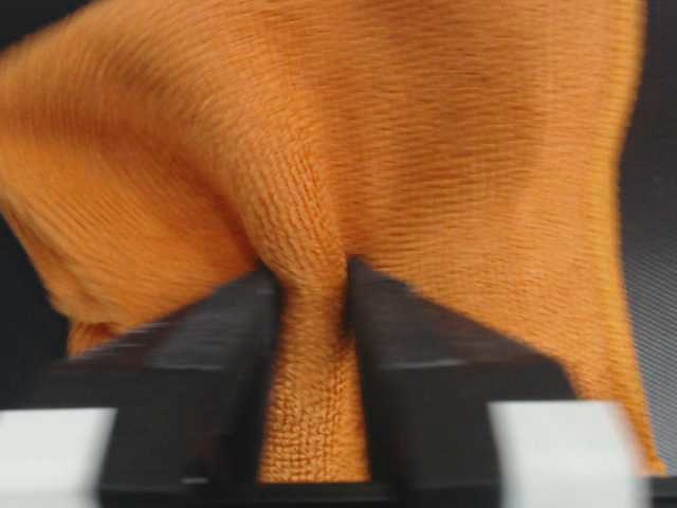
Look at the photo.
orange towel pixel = (423, 159)
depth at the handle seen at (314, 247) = Not in view.
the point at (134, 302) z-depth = 15.0cm.
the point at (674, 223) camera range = 14.4cm.
